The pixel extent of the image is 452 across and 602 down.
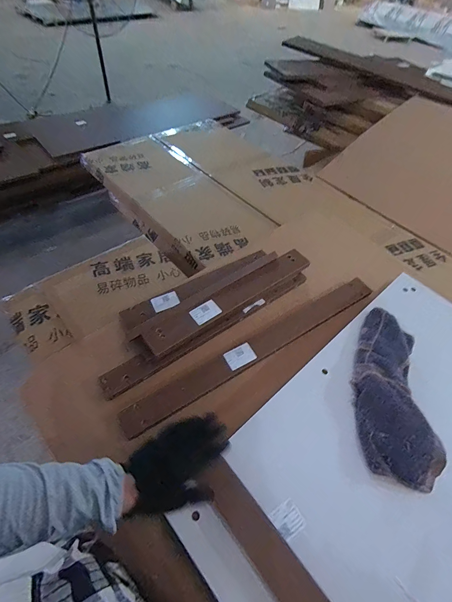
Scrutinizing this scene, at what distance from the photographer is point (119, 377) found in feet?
1.870

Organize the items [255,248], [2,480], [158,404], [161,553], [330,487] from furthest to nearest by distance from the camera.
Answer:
[255,248]
[158,404]
[330,487]
[161,553]
[2,480]

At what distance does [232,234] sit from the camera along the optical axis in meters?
0.847

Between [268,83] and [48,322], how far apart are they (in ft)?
5.006

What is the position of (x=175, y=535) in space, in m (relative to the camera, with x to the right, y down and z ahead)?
(-0.071, 0.331, 0.410)

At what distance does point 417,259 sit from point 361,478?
2.163 ft

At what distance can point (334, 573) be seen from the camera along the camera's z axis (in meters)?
0.394

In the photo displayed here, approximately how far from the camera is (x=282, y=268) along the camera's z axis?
0.698 meters

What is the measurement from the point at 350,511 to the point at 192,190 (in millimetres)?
993

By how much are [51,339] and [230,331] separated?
389mm

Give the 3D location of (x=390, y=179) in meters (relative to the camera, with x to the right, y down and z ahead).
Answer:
(0.746, -0.552, 1.319)

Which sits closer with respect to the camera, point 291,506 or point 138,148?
point 291,506

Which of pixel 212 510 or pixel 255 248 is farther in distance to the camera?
pixel 255 248

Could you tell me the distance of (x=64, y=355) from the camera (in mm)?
621

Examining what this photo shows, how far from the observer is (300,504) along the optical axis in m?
0.437

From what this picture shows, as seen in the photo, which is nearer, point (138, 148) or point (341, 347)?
point (341, 347)

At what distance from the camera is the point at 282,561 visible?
40.9cm

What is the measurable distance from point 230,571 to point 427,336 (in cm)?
56.9

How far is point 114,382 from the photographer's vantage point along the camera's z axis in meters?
0.567

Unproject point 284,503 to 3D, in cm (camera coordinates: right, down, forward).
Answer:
(8.9, 30.5, 43.8)

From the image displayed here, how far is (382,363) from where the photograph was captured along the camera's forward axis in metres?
0.536

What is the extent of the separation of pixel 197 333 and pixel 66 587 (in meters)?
0.418

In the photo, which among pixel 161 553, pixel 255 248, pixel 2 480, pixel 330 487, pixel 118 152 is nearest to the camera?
pixel 2 480
